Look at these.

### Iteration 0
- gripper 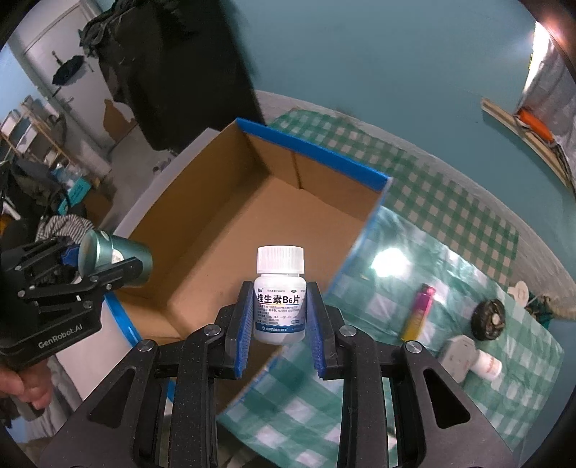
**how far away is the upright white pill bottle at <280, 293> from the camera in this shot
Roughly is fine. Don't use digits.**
ten centimetres

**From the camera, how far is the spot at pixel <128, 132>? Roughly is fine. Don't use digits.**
two hundred nine centimetres

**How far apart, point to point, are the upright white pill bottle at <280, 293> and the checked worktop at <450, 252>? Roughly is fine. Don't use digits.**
twenty-eight centimetres


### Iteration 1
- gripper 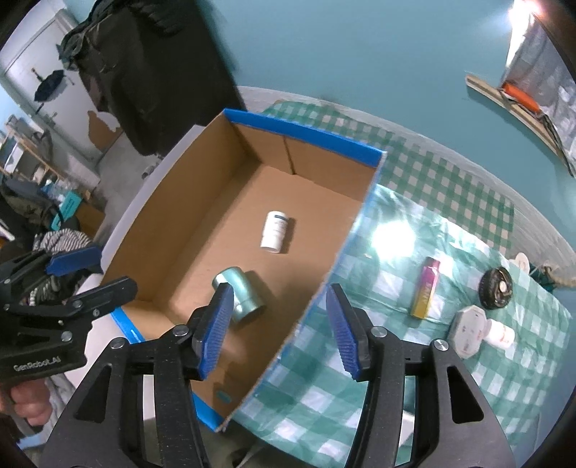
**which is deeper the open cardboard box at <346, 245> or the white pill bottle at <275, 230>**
the white pill bottle

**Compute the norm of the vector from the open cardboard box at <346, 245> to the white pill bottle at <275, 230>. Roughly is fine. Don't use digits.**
twelve centimetres

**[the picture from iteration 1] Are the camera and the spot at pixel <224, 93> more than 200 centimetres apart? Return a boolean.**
false


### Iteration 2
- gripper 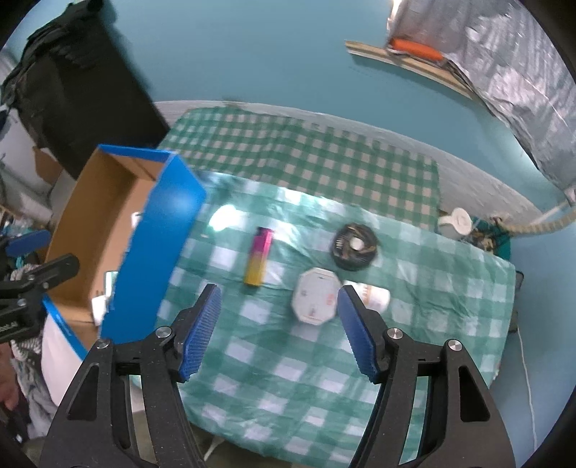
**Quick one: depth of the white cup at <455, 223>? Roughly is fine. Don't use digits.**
sixty-nine centimetres

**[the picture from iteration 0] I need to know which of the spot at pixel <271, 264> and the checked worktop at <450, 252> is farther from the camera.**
the checked worktop at <450, 252>

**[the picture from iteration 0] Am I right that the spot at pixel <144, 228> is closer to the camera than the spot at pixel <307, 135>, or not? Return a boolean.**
true

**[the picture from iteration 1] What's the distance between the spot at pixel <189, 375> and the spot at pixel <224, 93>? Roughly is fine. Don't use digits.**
one hundred eighteen centimetres

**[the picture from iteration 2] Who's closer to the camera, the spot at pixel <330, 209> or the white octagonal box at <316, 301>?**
the white octagonal box at <316, 301>

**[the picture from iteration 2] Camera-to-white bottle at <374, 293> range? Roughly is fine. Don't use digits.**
twenty-three centimetres

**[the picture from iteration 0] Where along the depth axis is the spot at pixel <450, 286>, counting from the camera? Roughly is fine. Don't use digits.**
twenty-three centimetres

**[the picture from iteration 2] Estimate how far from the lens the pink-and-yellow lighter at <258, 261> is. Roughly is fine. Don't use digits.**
twenty-eight centimetres

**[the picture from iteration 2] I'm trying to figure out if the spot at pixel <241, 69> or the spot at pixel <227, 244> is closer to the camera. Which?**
the spot at pixel <227, 244>

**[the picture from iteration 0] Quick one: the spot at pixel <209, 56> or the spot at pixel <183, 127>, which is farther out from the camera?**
the spot at pixel <183, 127>

